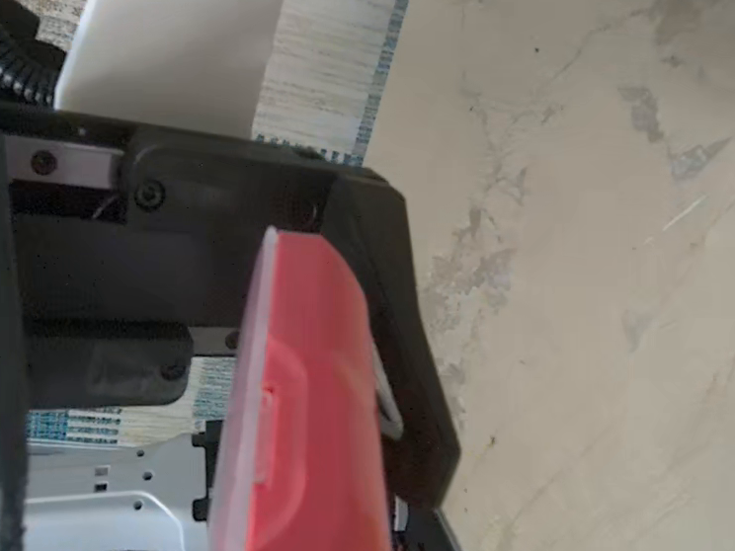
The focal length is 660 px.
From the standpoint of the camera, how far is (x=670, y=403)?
294mm

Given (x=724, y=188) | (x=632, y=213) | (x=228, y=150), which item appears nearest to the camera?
(x=228, y=150)

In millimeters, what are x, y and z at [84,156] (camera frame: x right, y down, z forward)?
(-69, -27, 155)

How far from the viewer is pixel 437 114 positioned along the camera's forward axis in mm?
524

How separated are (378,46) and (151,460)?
0.430 metres

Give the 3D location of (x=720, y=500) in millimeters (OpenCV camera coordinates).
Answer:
(132, 80, 268)

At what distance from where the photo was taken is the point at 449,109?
504mm

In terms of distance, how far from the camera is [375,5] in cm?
64.5

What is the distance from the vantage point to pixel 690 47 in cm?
31.3

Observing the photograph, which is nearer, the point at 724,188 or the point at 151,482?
the point at 724,188

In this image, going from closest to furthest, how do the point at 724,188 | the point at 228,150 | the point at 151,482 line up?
1. the point at 228,150
2. the point at 724,188
3. the point at 151,482

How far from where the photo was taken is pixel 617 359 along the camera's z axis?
32.3 cm

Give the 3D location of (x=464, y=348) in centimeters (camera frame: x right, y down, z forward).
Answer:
(6.1, 4.5, 44.5)

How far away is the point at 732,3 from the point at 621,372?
0.493 feet

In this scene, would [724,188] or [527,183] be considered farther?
[527,183]

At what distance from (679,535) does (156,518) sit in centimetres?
27.8

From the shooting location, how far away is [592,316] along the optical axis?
1.121 feet

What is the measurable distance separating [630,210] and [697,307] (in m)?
0.059

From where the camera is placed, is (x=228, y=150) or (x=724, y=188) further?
(x=724, y=188)

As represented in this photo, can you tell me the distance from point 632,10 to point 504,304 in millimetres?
158

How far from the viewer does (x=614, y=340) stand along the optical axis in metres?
0.326

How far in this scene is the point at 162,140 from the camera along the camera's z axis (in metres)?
0.159

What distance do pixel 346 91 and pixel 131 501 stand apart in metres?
0.430
